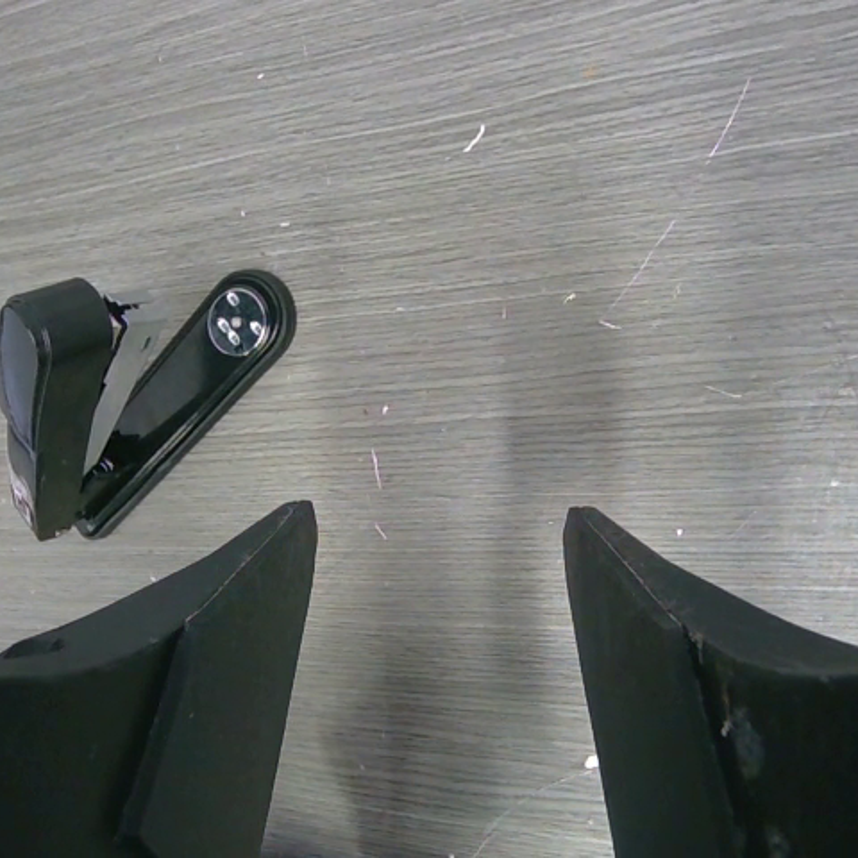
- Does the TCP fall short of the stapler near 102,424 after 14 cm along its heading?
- no
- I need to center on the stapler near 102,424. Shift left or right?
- left
